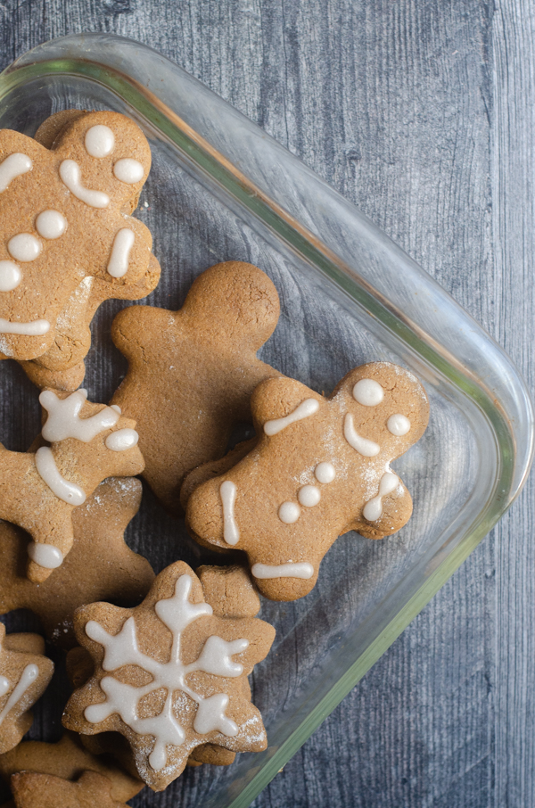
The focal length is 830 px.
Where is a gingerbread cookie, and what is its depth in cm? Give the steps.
Pixel: (195, 370)
Edge pixels: (149, 484), (238, 261)
Span in pixels = √((238 − 149)² + (484 − 261)²) = 240 px
Real span ≈ 7.1 cm
Distance from the camera = focal length × real span / span in pixels = 830 × 7.1 / 240 = 24.6 cm
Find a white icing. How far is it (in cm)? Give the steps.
Pixel: (166, 675)
Edge pixels: (150, 764), (191, 579)
Span in pixels = √((191 − 150)² + (764 − 579)²) = 189 px
Real span ≈ 5.3 cm
Distance from the camera = focal length × real span / span in pixels = 830 × 5.3 / 189 = 23.3 cm
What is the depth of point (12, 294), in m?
0.22
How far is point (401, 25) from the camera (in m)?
0.27
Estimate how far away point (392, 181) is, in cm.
26.7
